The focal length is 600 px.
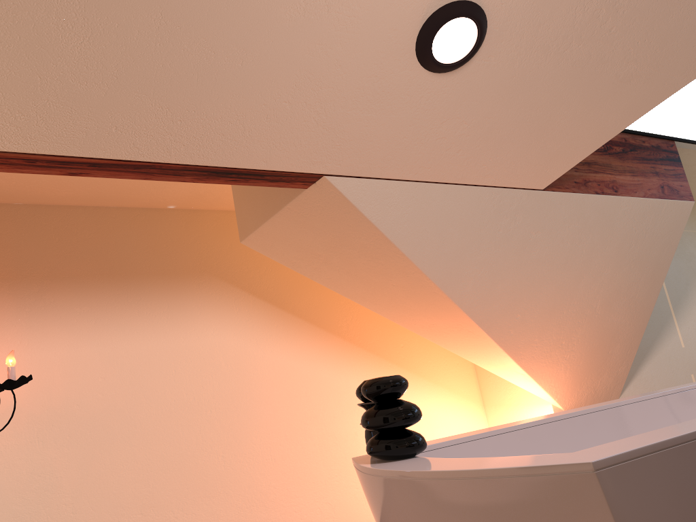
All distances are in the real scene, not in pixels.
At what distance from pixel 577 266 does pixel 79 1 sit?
2395mm

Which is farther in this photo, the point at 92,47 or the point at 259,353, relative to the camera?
the point at 259,353

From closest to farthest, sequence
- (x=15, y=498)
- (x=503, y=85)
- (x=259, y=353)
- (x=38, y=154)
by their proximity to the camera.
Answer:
1. (x=38, y=154)
2. (x=503, y=85)
3. (x=15, y=498)
4. (x=259, y=353)

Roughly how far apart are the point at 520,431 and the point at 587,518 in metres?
0.86

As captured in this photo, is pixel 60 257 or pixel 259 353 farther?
pixel 259 353

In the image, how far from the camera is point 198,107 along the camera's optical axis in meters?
1.67

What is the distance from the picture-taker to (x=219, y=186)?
2.96 meters

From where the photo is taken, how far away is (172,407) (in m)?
2.88

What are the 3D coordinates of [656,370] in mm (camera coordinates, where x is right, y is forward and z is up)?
(2020, 3947, -561)

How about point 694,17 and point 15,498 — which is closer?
point 694,17

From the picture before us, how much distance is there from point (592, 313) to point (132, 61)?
2.56m

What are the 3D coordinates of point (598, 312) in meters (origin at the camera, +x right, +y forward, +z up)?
(1.33, 3.19, -0.15)

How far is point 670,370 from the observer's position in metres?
4.03

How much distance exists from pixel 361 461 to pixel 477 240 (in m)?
1.26

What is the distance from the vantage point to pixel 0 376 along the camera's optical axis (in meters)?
2.55

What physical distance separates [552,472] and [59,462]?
2255 mm

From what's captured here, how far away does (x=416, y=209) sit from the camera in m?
2.29

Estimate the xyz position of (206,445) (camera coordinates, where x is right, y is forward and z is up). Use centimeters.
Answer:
(-68, 292, -78)

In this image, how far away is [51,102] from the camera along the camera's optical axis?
150 centimetres

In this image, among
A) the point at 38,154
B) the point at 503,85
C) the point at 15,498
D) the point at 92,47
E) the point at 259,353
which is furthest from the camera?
the point at 259,353

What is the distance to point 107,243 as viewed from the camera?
9.62 feet

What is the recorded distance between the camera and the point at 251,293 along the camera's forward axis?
324 centimetres

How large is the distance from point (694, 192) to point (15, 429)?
15.3ft
